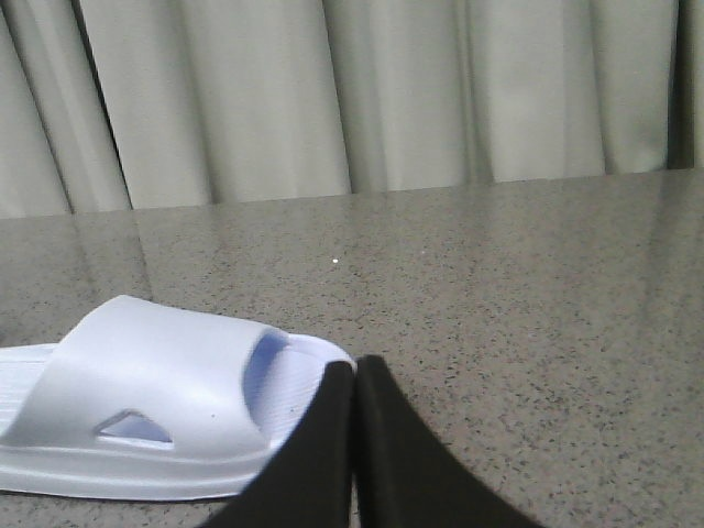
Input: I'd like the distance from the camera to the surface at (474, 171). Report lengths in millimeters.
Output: It's roughly 649 mm from the lens.
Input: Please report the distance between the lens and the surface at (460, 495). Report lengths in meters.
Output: The surface at (460, 495) sits about 0.066 m away.
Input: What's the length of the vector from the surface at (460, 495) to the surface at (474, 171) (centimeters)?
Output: It comes to 61.0 cm.
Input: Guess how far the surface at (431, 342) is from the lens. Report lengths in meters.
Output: The depth is 0.318 m.
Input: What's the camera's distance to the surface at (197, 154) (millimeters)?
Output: The depth is 639 mm.
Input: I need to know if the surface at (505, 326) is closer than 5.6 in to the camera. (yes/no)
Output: no
